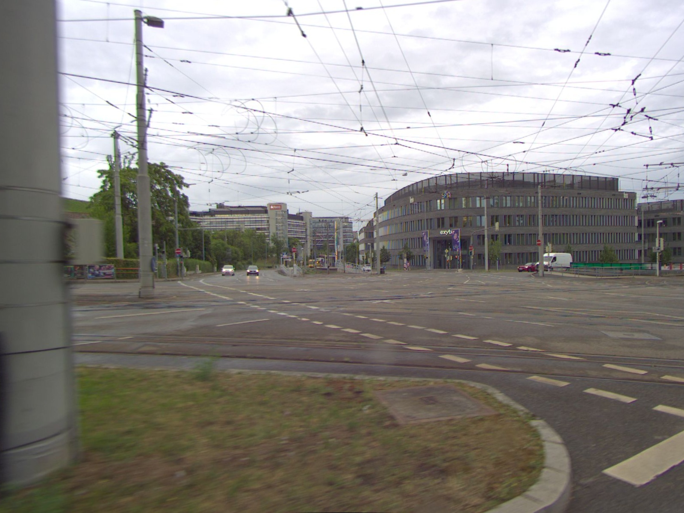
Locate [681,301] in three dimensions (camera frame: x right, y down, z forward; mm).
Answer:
(11852, 1513, 14582)

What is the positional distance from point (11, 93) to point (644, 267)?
52233 mm

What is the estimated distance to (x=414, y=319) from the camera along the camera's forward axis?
33.5 feet

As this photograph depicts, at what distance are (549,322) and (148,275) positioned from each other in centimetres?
1390

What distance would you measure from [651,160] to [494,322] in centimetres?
2229

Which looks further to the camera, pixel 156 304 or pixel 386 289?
pixel 386 289

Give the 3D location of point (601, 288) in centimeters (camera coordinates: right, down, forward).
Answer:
(1272, 152, 2050)

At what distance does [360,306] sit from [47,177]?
35.4ft

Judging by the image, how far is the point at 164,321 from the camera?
968 cm

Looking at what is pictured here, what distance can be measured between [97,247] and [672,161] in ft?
102

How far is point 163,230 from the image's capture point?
63797 mm

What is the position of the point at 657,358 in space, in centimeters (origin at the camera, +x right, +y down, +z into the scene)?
(490, 152, 647)

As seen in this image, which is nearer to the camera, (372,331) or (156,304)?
(372,331)

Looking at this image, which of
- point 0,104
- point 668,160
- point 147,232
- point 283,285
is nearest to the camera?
point 0,104

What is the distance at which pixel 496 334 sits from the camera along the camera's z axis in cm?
825

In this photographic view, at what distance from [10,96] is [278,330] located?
659cm

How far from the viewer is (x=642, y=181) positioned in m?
25.3

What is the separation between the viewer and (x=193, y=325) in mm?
8939

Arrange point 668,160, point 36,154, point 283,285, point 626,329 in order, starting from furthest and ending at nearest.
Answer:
1. point 668,160
2. point 283,285
3. point 626,329
4. point 36,154

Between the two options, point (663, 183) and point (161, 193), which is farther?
point (161, 193)

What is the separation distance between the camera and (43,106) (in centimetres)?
259

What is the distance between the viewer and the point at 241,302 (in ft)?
44.9

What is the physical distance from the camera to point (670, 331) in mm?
8976
